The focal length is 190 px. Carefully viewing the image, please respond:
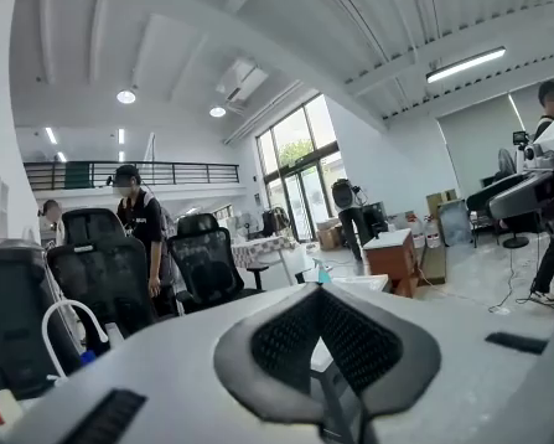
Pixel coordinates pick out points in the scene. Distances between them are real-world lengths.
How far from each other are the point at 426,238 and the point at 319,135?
411.7 centimetres

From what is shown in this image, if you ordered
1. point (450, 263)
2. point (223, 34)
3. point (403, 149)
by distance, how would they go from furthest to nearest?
1. point (403, 149)
2. point (450, 263)
3. point (223, 34)

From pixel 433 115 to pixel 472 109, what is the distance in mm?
945

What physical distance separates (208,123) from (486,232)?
9.47 m

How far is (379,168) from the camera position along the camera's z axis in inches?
151.13

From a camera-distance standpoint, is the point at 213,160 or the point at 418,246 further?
the point at 213,160

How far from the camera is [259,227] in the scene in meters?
7.18

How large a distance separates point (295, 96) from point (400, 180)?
407.1 cm

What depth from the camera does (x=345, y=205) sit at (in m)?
2.71

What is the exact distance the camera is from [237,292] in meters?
1.62

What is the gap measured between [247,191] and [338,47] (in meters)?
6.36

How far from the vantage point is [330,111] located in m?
4.42

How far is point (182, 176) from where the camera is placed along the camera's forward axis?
643.5 centimetres

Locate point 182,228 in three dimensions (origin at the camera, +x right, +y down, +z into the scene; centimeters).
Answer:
(-78.1, 7.0, 154.1)

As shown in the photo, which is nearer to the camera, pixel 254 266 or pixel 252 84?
pixel 254 266

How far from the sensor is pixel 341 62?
5.550 ft

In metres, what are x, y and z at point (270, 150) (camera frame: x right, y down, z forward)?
(-0.287, -2.629, 6.689)

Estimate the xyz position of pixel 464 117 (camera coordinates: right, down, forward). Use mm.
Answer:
(3894, -2126, 2340)

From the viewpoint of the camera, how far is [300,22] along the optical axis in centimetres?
112.5

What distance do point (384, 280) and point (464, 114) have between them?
436.9 centimetres

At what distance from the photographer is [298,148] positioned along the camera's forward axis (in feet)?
19.11

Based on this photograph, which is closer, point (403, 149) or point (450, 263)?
point (450, 263)

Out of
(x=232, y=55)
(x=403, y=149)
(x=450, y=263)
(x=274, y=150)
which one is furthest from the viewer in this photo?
(x=274, y=150)
